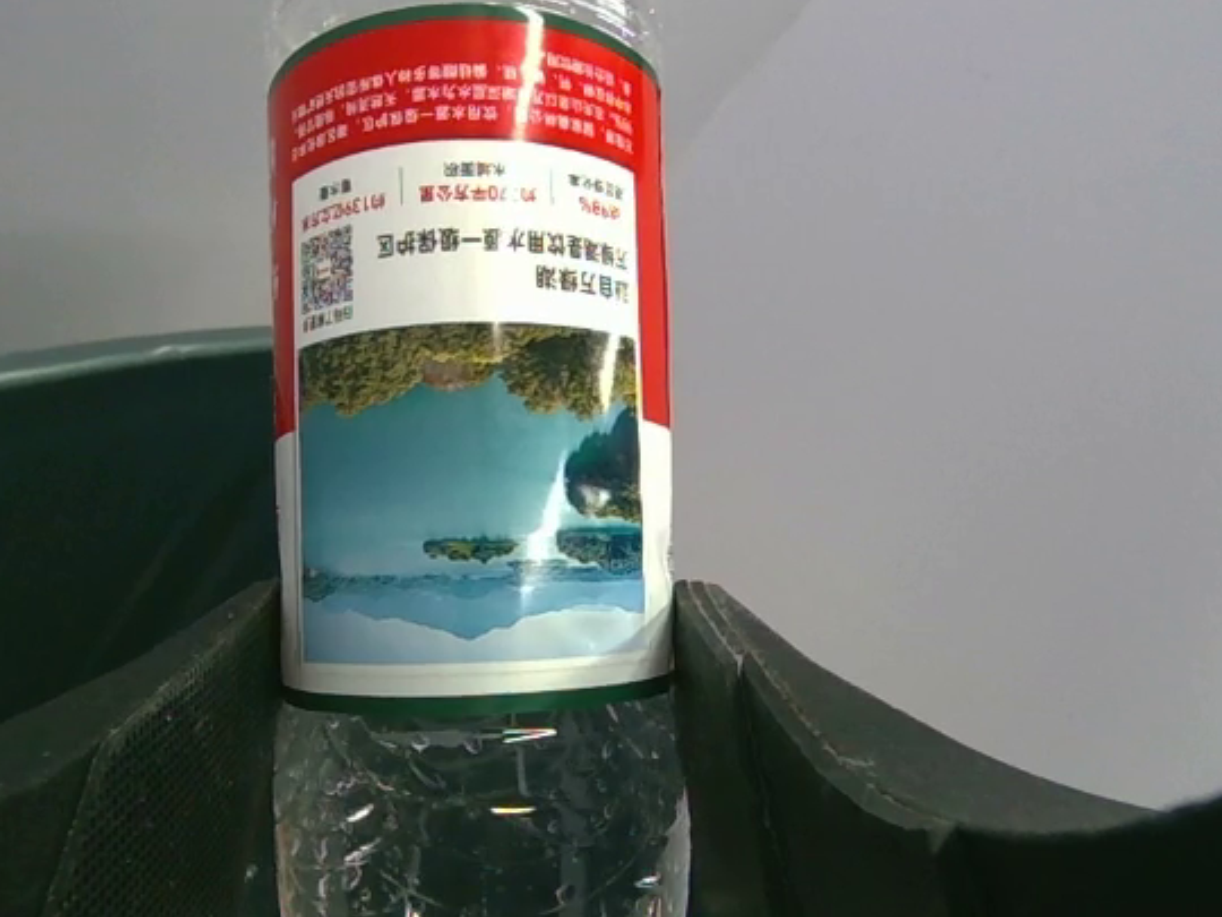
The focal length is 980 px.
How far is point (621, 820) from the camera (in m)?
0.128
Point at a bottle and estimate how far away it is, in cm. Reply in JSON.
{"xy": [478, 775], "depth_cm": 12.3}
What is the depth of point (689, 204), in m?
0.739
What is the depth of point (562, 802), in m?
0.125
